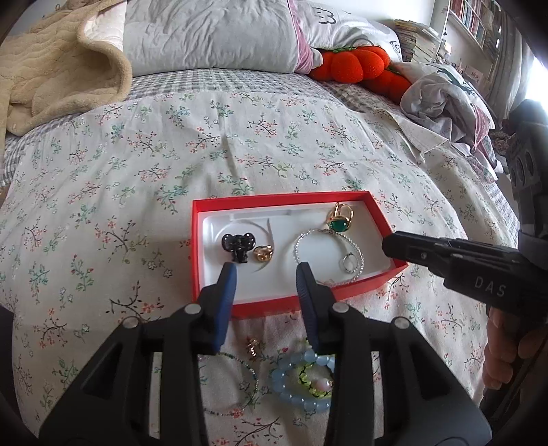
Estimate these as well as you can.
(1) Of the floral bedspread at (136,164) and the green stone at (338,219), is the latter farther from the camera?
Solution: nope
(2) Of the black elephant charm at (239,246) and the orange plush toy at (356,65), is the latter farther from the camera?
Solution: yep
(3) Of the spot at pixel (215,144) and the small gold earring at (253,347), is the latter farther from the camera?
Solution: nope
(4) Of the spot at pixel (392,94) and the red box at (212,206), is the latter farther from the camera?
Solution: nope
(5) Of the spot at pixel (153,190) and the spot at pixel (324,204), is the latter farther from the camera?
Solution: nope
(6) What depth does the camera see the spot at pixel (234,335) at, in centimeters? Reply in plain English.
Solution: Seen from the camera, the spot at pixel (234,335) lies at a depth of 16.0 cm.
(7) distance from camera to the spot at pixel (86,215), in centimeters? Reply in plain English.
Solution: The z-distance from the camera to the spot at pixel (86,215) is 19.8 cm.
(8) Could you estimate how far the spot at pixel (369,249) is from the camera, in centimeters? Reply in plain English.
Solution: Measured from the camera, the spot at pixel (369,249) is 18.0 cm away.
